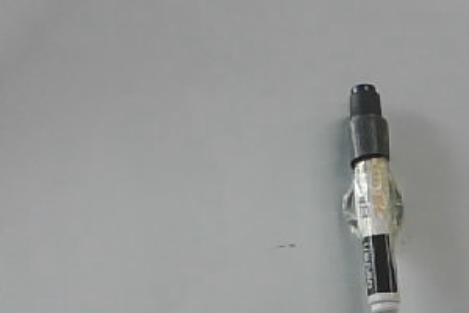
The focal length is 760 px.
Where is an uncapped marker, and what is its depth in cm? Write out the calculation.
Pixel: (371, 219)
Edges: (347, 223), (400, 223)
Span in the image = 400 − 347 = 53 px
Actual span ≈ 2.6 cm
Depth = focal length × actual span / span in the image = 760 × 2.6 / 53 = 37.3 cm
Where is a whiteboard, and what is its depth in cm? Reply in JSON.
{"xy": [88, 180], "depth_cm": 40.0}
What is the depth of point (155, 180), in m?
0.399
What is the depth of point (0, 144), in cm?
40.6
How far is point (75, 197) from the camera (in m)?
0.398
